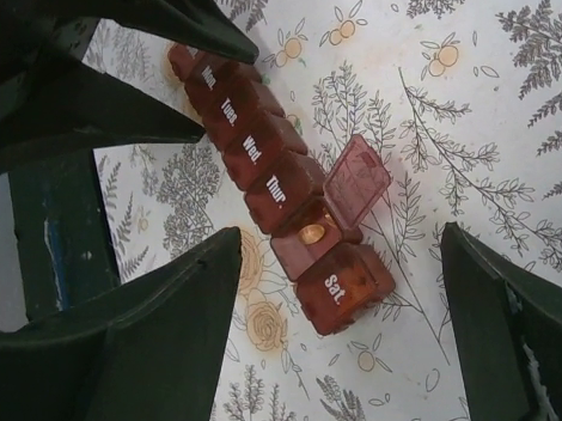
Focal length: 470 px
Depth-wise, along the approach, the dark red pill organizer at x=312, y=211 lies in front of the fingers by 2.1 inches.
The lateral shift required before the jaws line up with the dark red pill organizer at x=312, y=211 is 0.6 inches left.
